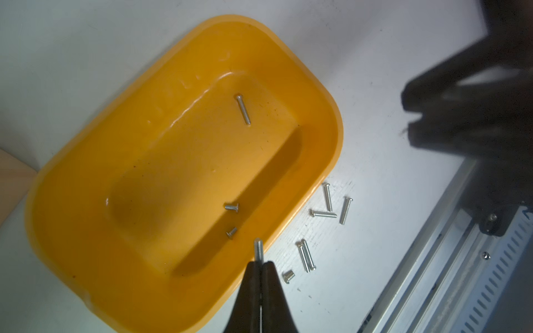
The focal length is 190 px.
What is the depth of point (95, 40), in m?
0.21
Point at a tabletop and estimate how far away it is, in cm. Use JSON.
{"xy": [375, 86], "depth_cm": 25.2}
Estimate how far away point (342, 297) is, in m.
0.23
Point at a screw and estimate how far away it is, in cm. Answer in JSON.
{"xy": [258, 249], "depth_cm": 9.6}
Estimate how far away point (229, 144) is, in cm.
21.8
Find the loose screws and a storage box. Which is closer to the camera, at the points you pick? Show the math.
Loose screws: pixel (306, 255), depth ≈ 22.4 cm
Storage box: pixel (331, 138), depth ≈ 17.8 cm
Comparison: 17.8 < 22.4
Closer to the camera: storage box
